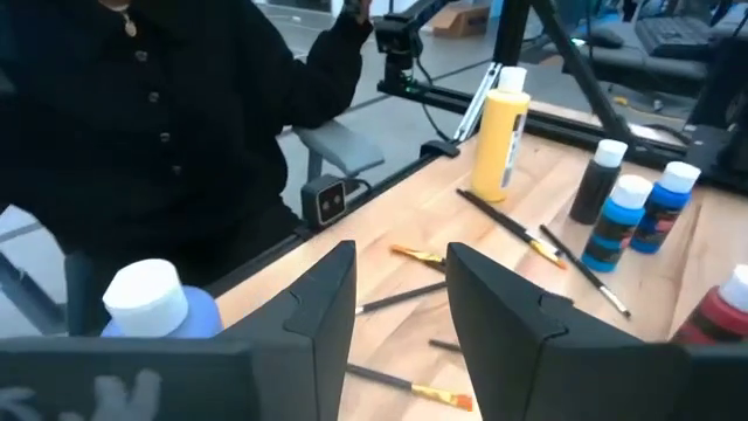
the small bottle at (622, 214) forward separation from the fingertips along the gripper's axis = 234 mm
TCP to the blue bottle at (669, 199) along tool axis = 262 mm
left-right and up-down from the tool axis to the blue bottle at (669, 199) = right 288 mm, then down 64 mm
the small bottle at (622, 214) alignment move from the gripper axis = right 225 mm, then down 70 mm
